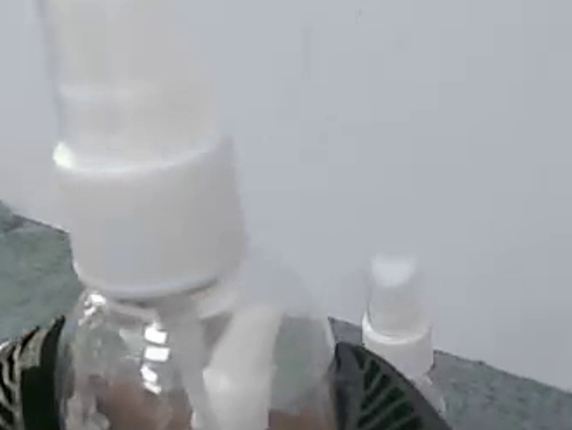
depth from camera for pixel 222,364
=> About 10.8 cm
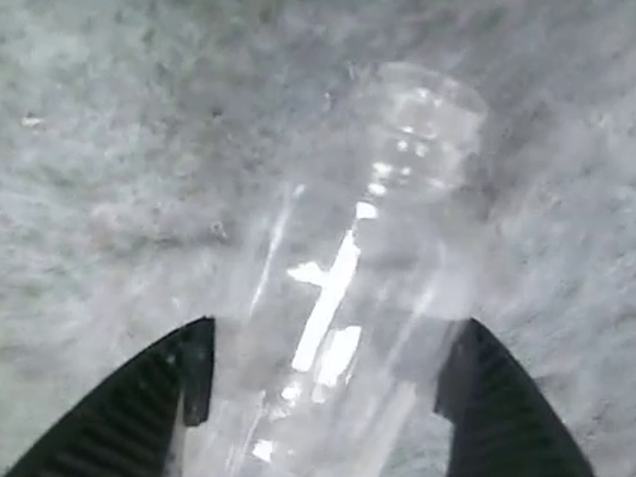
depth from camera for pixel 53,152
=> About 11.5 cm
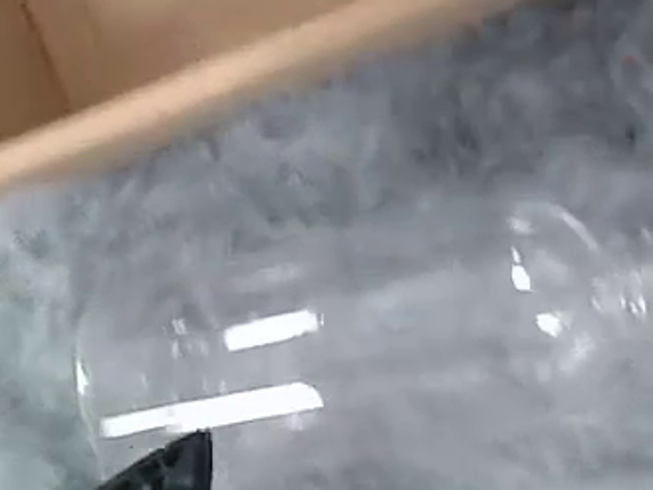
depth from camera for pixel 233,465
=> About 20.1 cm
